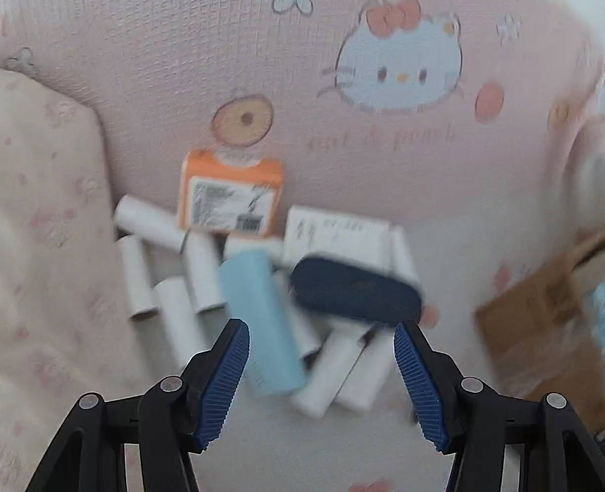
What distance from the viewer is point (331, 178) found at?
0.40 meters

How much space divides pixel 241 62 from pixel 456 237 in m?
0.42

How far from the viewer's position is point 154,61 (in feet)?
0.84

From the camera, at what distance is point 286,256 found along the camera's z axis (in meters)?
0.36

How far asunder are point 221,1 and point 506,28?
0.37 metres

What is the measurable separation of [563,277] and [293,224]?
330mm

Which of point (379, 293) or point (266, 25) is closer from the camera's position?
point (266, 25)

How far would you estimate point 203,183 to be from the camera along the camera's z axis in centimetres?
34.3

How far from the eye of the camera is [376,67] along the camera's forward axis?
12.03 inches

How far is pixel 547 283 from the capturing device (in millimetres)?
261

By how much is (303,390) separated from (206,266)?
0.604 feet

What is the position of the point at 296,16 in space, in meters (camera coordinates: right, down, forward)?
(-0.013, -0.239, 0.252)

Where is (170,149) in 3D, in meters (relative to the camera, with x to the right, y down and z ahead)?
(-0.160, -0.114, 0.329)

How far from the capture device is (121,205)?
1.087ft

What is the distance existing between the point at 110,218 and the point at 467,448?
14.53 inches

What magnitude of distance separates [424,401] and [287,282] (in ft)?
0.92

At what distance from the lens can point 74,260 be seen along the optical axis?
0.23 m

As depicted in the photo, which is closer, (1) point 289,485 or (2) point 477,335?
(1) point 289,485

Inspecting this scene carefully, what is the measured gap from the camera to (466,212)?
19.13 inches

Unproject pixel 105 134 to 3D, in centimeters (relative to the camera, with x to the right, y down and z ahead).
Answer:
(-23.7, -13.1, 28.8)
